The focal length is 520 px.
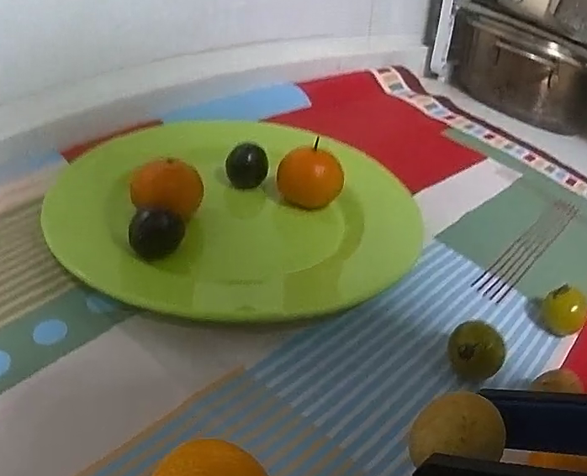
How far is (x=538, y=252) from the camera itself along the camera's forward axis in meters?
0.340

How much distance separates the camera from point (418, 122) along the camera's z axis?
506 millimetres

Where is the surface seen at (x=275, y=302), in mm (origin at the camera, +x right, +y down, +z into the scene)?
(-8, 29, 230)

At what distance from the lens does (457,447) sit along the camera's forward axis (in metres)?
0.129

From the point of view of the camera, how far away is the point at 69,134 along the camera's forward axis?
341 mm

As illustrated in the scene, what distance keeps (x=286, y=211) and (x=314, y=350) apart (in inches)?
4.42

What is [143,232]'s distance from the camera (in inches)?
9.95

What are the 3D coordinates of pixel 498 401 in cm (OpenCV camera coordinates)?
(6.5, 4.6, 14.5)

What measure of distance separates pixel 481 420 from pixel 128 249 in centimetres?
19.2

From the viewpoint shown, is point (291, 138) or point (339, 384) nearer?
point (339, 384)

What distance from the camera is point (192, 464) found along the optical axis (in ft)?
0.330

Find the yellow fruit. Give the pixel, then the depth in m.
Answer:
(456, 429), 0.132 m

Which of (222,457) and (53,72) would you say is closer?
(222,457)

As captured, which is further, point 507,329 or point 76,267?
point 507,329

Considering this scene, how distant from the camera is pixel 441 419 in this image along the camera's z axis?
0.441ft

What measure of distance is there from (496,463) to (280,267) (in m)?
0.172

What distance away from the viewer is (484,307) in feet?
0.904

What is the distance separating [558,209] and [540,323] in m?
0.179
